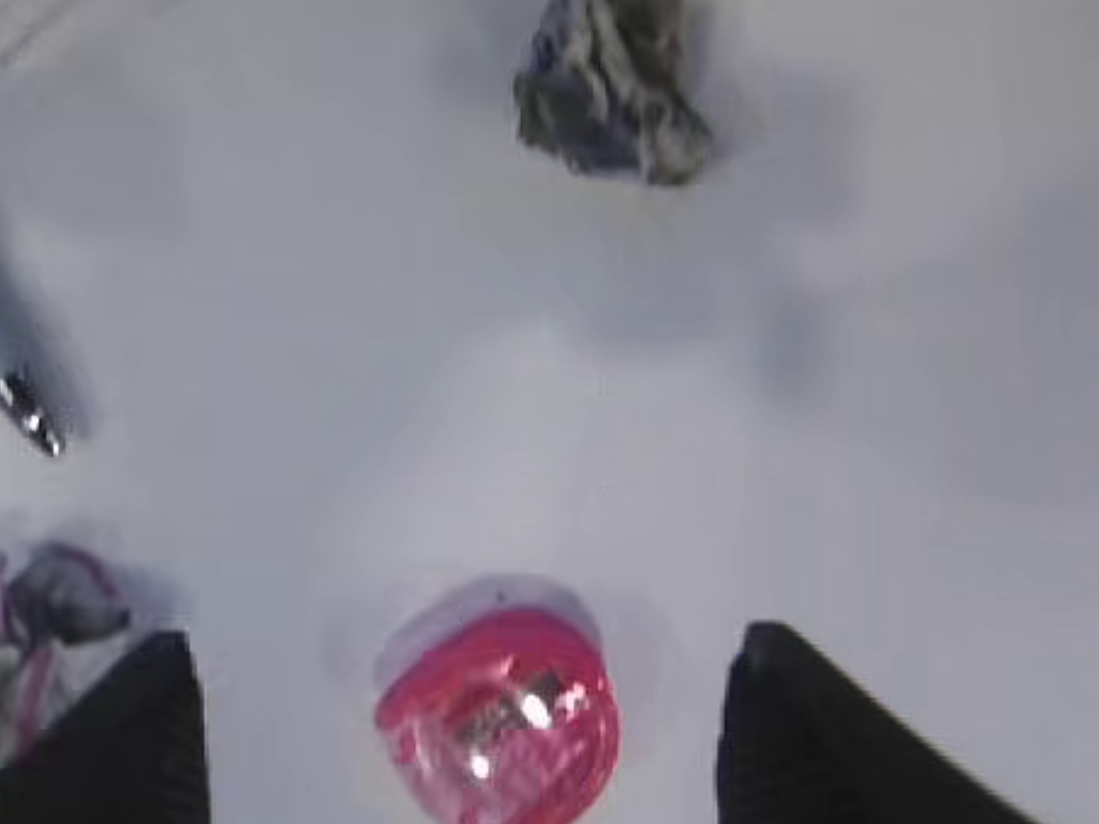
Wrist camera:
Q: open gripper how much for the red pencil sharpener? Give it in centimeters.
A: 4.1
Q: Compute the depth of the red pencil sharpener in camera coordinates. Give it in centimeters.
A: 20.9
